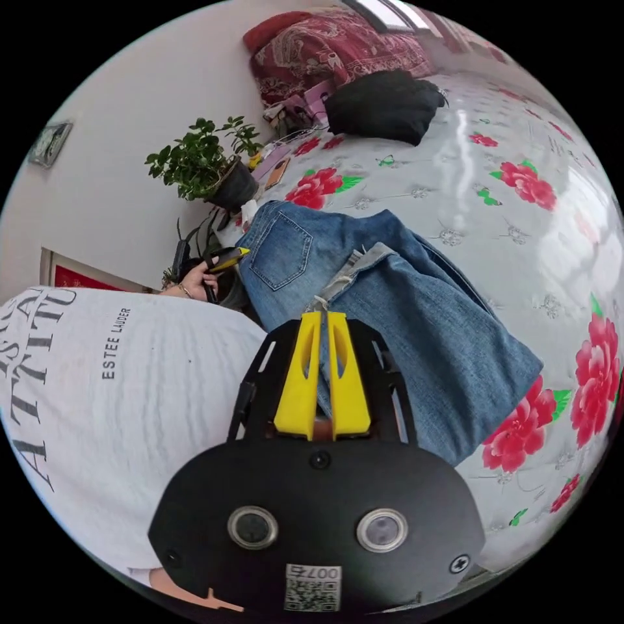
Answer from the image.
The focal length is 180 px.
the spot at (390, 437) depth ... 5.3cm.
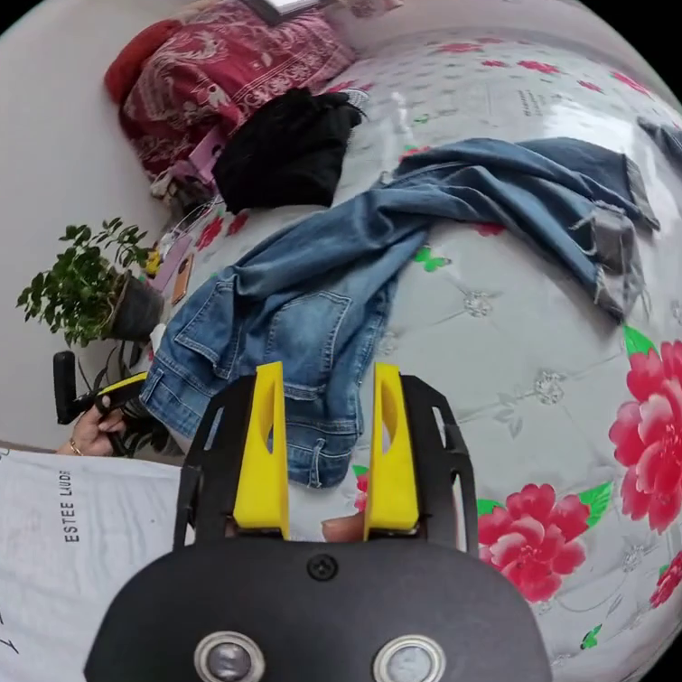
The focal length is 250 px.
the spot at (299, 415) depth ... 26.4cm.
